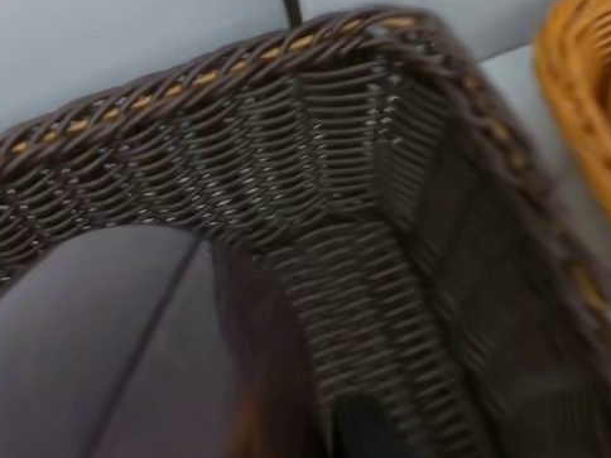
Q: Need the closer of the point at column 13, row 109 and the point at column 481, row 440 to the camera.
A: The point at column 481, row 440, by the look of it.
Q: If I'm looking through this camera, how far away is the point at column 438, row 338?
A: Close to 13.0 in.
Q: Depth reading at the point at column 535, row 448?
A: Somewhere near 11.7 in.
Q: How far is the point at column 251, row 163 to the point at column 438, row 338?
A: Around 4.4 in.
Q: I'd like the distance from the camera to the point at column 251, row 163.
A: About 13.5 in from the camera.
Q: Work out how far the point at column 362, row 179 is from the camera's viewpoint.
A: The camera is 13.9 in from the point at column 362, row 179.
